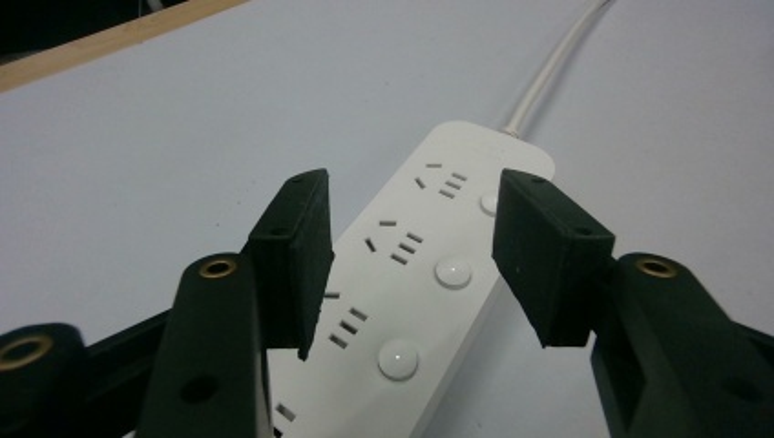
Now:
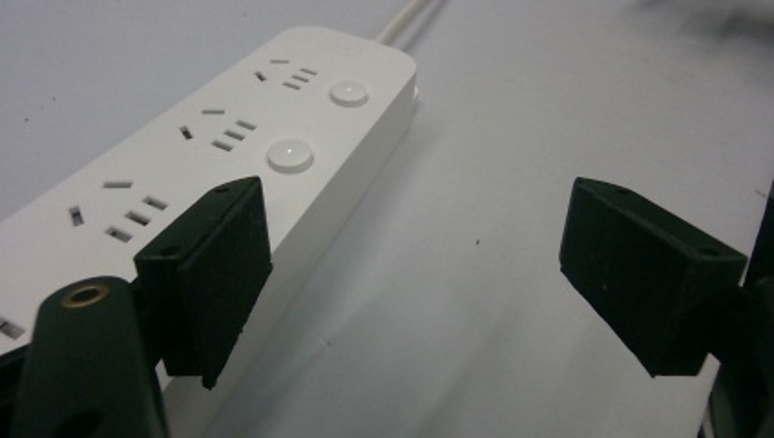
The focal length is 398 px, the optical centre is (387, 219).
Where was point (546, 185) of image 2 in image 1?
hidden
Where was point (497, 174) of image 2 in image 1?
hidden
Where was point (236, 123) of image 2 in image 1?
[407, 235]
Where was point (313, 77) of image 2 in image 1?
[464, 183]
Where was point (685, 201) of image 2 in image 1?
out of view
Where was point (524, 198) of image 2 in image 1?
hidden
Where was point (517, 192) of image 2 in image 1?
hidden
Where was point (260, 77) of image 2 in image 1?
[420, 184]
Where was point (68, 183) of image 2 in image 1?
hidden
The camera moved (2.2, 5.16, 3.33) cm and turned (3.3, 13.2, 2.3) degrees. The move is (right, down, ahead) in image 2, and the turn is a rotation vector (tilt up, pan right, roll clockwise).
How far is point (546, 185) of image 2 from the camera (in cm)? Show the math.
Match in image 1: hidden, so can't triangulate
Estimated depth: about 18.0 cm
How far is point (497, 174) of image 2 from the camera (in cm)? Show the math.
Match in image 1: hidden, so can't triangulate
Estimated depth: about 18.2 cm
